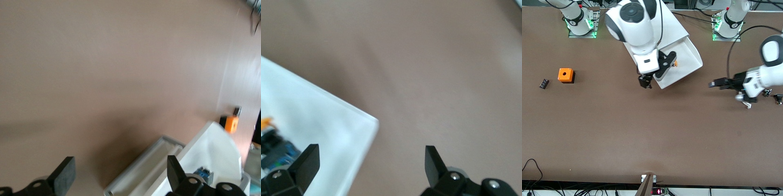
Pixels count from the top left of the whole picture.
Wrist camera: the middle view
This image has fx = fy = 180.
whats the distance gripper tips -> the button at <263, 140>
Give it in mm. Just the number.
157
